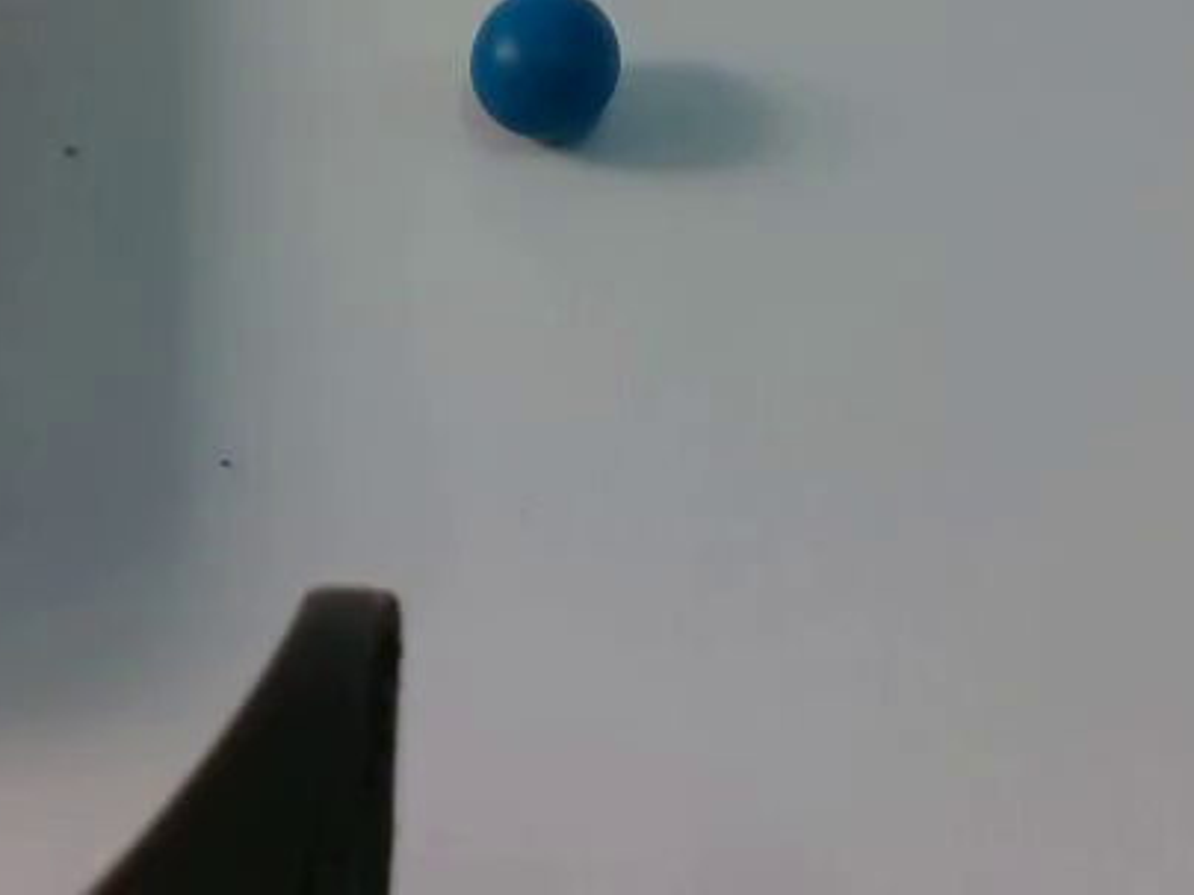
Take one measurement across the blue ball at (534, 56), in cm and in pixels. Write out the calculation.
Physical size: about 4.2 cm
Edges: (481, 29), (613, 96)
Size in the image = sqrt((613 - 481)^2 + (96 - 29)^2) = 148 px
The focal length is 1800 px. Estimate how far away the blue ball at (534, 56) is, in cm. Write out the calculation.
Depth = focal length * physical size / size in the image = 1800 * 4.2 / 148 = 51.1 cm
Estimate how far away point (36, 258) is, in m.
0.503
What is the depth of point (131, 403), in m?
0.471
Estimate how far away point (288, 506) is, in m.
0.450
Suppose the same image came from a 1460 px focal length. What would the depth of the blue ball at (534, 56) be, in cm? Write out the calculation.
Depth = focal length * physical size / size in the image = 1460 * 4.2 / 148 = 41.4 cm
